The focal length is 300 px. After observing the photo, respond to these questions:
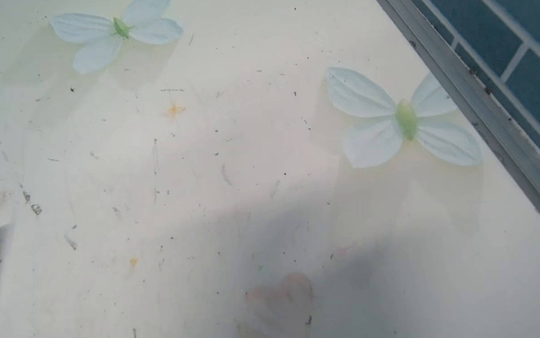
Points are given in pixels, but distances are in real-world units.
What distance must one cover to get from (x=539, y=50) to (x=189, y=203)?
270 mm

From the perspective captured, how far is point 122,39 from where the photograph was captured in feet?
0.899

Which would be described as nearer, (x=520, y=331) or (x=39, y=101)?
(x=520, y=331)

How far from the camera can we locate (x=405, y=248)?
0.544 feet

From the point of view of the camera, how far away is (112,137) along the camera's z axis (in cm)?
22.1

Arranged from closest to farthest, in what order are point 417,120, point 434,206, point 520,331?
1. point 520,331
2. point 434,206
3. point 417,120

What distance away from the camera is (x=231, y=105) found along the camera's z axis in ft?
0.745

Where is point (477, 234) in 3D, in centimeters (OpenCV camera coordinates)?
(12.0, 3.5, 16.6)

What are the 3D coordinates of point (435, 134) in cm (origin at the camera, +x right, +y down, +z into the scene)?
(11.3, -2.1, 20.2)

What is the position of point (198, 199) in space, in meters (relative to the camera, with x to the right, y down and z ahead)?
(-0.044, 0.019, 0.192)

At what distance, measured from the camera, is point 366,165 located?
19.4 centimetres

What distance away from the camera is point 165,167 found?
0.205 metres

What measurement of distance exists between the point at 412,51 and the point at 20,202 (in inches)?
11.62

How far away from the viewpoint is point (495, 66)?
0.849 feet

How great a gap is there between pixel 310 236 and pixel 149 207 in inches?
3.98

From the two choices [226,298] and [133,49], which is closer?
[226,298]

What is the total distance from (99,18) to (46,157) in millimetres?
138

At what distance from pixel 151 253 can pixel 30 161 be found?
11.4 centimetres

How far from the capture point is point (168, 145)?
21.4 cm

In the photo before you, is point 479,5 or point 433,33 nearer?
point 479,5

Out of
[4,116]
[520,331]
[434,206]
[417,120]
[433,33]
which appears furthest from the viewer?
[433,33]

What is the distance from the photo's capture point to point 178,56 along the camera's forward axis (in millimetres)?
258

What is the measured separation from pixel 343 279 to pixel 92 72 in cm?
24.1
